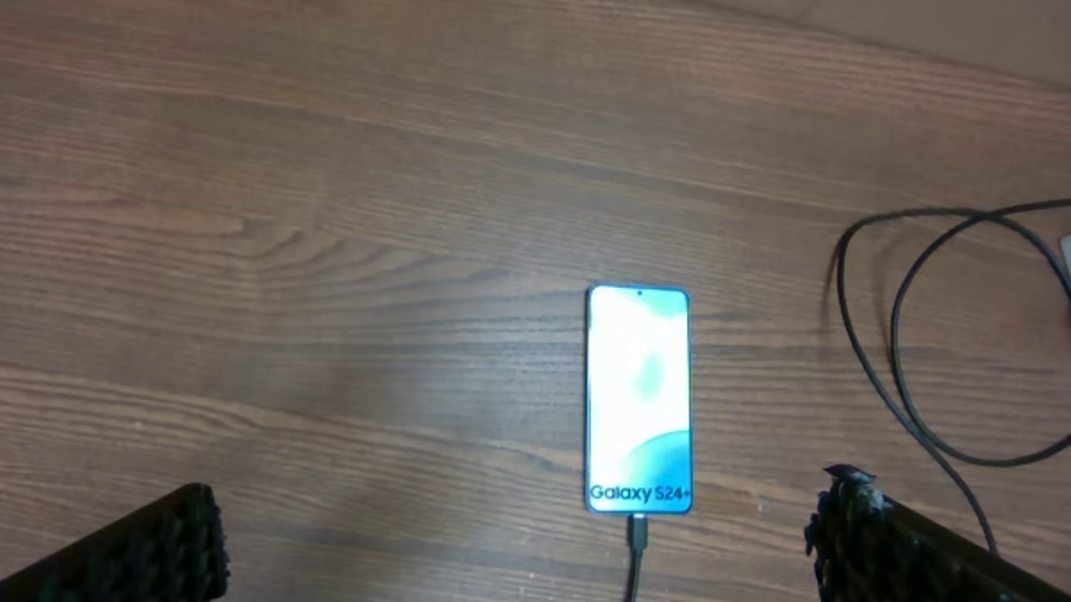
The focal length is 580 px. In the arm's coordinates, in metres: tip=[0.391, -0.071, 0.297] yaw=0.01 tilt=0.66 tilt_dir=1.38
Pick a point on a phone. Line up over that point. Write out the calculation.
Phone: pixel (639, 433)
Where the gripper would land: (428, 443)
Offset right in the picture ≈ 0.144 m
Offset up in the picture ≈ 0.009 m
Picture right, in the arm's axes = (cos(yaw), sin(yaw)) = (cos(0.01), sin(0.01)) = (1.000, 0.010)
Picture up, in the arm's axes = (-sin(yaw), cos(yaw)) = (-0.010, 1.000)
Move = offset right * picture right + offset up * picture up = 0.144 * (1.000, 0.010) + 0.009 * (-0.010, 1.000) = (0.144, 0.010) m
Target = tip + move = (0.391, -0.071) + (0.144, 0.010) = (0.535, -0.061) m
Distance to move = sqrt(0.144^2 + 0.010^2) = 0.144 m
Already lined up (within 0.02 m)? 0.144 >= 0.02, so no
